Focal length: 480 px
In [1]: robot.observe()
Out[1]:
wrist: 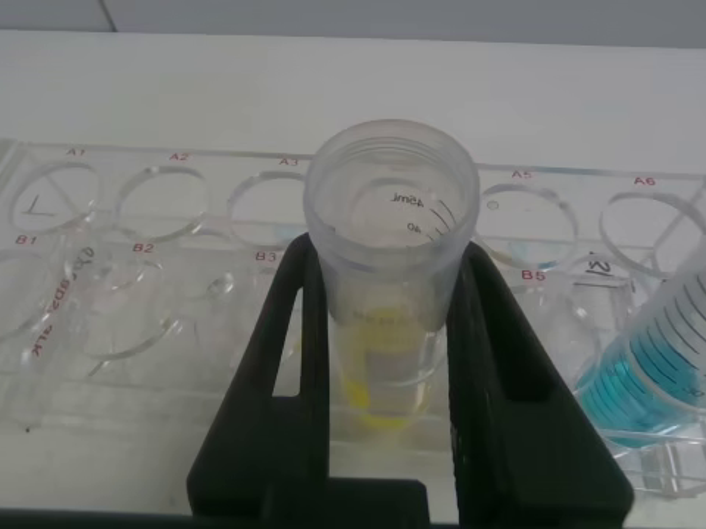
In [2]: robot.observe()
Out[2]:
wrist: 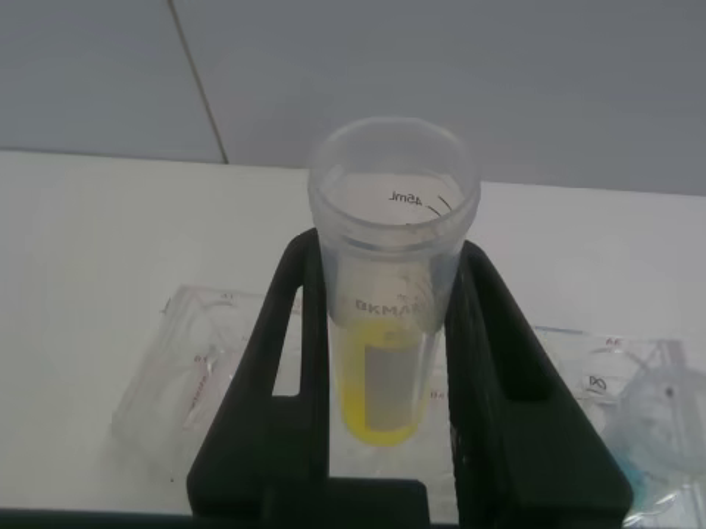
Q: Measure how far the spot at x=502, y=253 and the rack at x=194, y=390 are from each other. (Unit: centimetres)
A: 22.5 centimetres
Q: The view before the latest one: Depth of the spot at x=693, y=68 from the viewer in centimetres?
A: 28.8 centimetres
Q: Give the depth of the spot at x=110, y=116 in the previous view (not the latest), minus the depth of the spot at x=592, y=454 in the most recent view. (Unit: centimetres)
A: 21.4 centimetres
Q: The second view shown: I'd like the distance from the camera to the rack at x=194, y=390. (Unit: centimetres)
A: 29.2 centimetres
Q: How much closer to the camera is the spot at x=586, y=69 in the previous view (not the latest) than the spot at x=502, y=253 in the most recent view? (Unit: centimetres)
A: 4.8 centimetres
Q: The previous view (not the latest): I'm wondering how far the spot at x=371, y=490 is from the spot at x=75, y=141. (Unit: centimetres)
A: 28.4 centimetres
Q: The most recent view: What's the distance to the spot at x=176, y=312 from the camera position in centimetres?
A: 33.0 centimetres
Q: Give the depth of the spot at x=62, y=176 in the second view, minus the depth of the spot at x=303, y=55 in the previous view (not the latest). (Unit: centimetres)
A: 12.4 centimetres
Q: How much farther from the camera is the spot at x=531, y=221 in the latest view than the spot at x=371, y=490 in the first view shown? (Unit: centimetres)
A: 29.0 centimetres
